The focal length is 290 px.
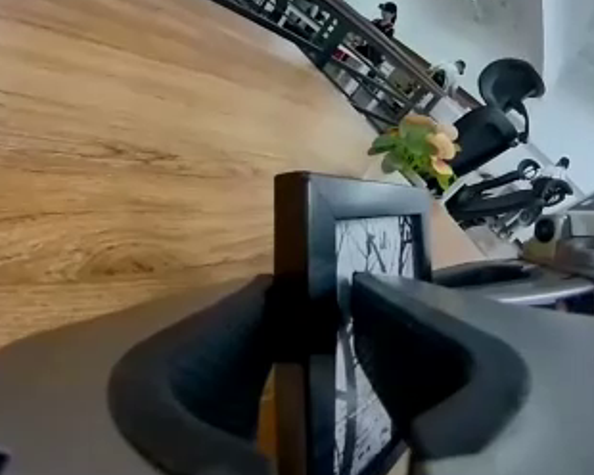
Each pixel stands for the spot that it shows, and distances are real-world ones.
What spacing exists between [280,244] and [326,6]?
112.7cm

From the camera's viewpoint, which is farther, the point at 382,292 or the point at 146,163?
the point at 146,163

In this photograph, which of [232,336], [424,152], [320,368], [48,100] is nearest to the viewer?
[232,336]

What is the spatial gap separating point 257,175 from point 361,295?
0.200 m

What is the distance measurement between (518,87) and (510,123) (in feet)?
0.408

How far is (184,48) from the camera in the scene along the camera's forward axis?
0.334 m

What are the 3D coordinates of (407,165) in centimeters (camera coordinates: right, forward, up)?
(13.1, 32.1, 8.0)

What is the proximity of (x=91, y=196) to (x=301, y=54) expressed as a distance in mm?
849

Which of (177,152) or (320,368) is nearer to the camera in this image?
(320,368)

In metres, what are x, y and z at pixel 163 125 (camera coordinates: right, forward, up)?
(-0.121, 0.232, 0.093)

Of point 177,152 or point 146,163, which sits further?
point 177,152

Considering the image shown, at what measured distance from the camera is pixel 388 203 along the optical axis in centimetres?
11.9

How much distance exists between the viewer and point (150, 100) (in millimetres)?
236

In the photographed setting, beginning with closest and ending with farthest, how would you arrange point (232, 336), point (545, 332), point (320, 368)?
point (545, 332) < point (232, 336) < point (320, 368)

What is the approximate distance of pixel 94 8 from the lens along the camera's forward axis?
24.9cm

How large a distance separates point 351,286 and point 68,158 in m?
0.186

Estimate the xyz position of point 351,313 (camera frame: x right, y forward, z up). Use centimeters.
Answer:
(2.0, 11.1, -2.9)

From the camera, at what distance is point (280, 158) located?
1.058ft

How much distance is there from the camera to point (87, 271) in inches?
5.48

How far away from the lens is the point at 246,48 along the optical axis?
0.496 metres

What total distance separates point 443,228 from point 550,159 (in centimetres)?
525.1

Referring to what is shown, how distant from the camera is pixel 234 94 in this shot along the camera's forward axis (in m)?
0.345

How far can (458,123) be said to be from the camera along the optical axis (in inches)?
23.60
